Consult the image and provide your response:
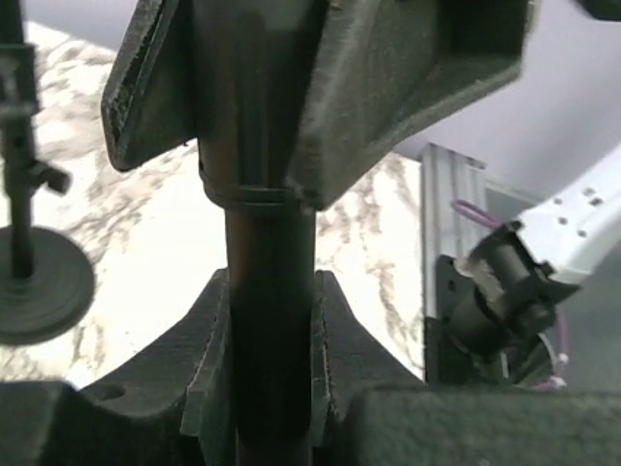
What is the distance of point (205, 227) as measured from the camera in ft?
1.909

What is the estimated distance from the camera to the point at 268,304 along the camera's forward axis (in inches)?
4.20

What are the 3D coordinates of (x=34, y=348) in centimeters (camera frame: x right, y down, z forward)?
(-21.6, 9.0, 44.7)

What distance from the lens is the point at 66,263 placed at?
485mm

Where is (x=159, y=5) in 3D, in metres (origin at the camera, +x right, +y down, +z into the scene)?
(-0.023, -0.035, 0.085)

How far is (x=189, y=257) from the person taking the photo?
551mm

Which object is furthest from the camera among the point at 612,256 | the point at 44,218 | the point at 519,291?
the point at 612,256

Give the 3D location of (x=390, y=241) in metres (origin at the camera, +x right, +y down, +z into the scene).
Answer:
(0.092, 0.010, 0.662)

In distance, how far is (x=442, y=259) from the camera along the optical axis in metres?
0.659

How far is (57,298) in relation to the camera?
46.3 cm

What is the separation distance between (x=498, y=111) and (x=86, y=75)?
52.6 centimetres

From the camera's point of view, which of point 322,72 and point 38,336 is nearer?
point 322,72

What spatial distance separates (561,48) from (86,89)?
0.568 metres

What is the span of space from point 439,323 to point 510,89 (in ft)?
1.102

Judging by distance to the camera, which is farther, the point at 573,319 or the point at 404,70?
the point at 573,319

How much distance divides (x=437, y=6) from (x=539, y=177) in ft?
2.536

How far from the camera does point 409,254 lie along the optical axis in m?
0.658

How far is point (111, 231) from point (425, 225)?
363 mm

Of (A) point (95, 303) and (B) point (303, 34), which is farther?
(A) point (95, 303)

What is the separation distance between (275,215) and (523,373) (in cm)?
56.4

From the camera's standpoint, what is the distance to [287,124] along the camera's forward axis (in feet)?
0.299

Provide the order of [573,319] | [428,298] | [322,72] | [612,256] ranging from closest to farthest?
[322,72] → [428,298] → [573,319] → [612,256]

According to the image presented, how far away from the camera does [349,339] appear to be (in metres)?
0.098
